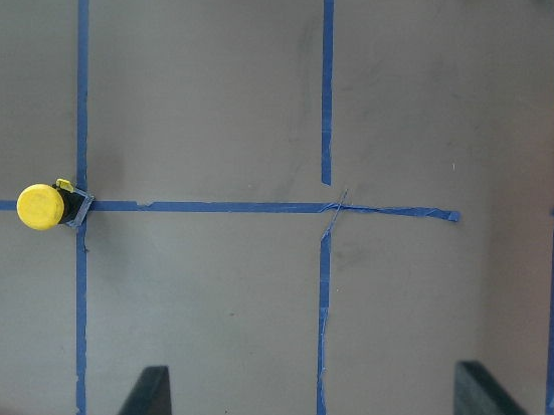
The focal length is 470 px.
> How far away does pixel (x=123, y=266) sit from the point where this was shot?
roughly 462 millimeters
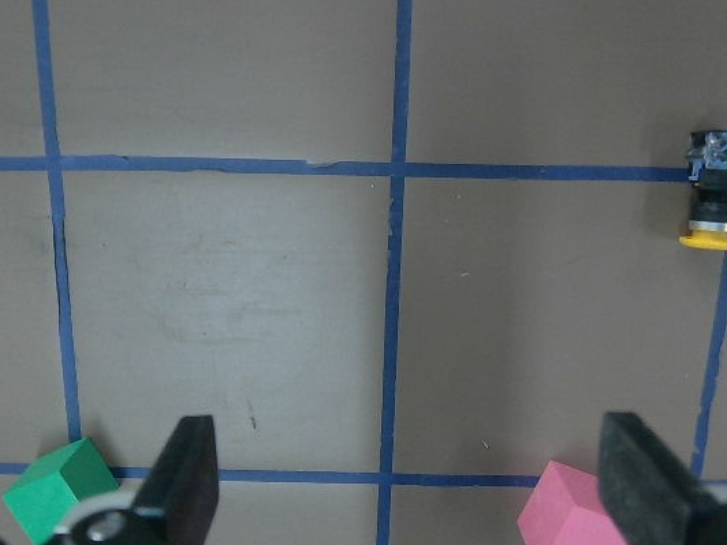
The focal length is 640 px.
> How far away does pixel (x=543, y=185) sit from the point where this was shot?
roughly 442 millimeters
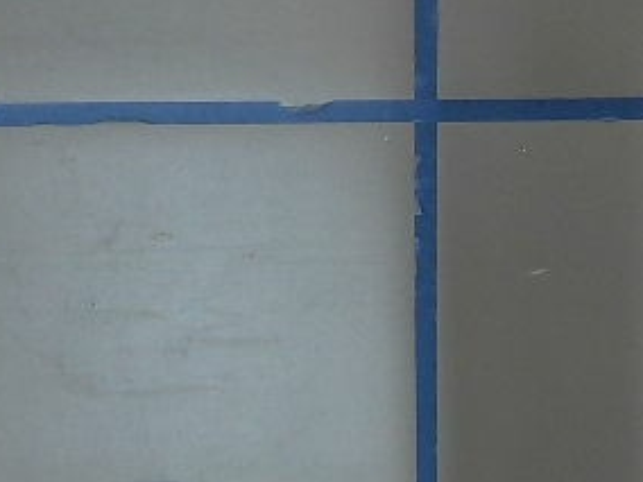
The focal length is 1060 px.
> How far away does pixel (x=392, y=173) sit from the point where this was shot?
roughly 465 millimeters
